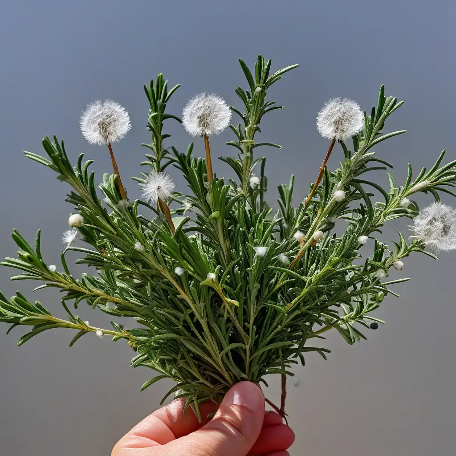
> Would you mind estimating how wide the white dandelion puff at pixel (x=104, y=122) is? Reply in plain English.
Roughly 2.7 cm.
